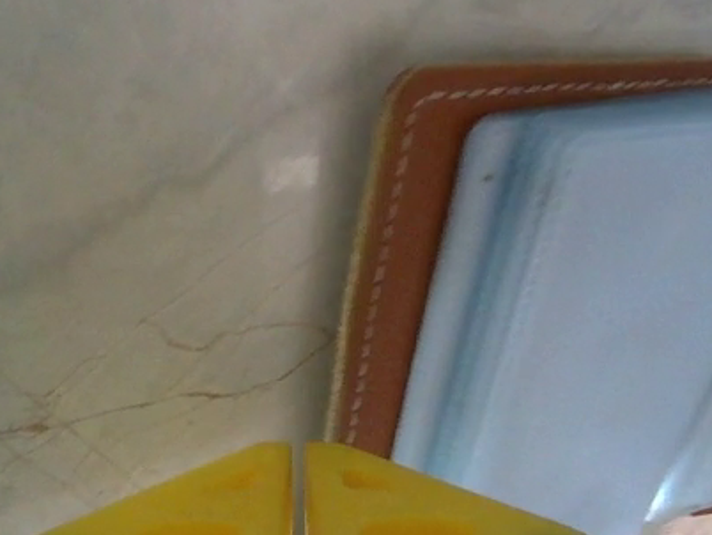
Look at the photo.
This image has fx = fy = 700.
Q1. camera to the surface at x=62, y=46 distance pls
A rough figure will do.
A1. It's roughly 6 centimetres from the lens.

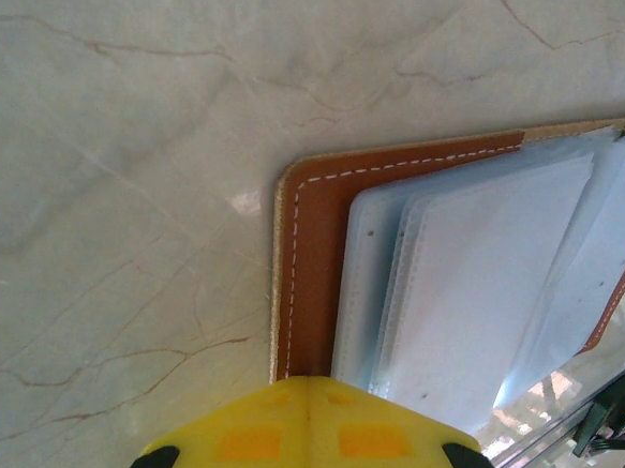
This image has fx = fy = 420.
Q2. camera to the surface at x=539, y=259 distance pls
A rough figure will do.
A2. It's roughly 11 centimetres from the lens.

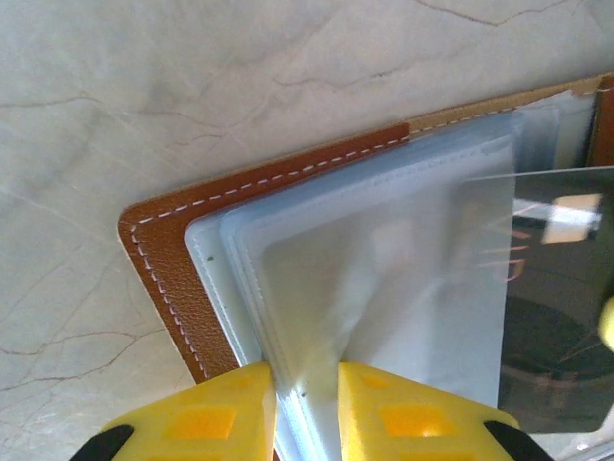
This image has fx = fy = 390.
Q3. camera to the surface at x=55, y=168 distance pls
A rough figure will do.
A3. It's roughly 6 centimetres from the lens.

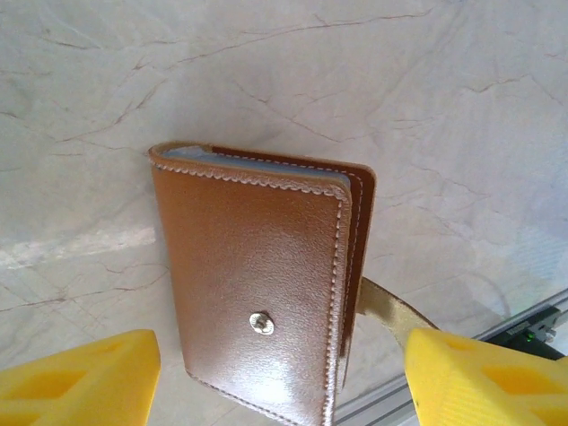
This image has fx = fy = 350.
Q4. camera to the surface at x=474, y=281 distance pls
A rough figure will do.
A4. It's roughly 31 centimetres from the lens.

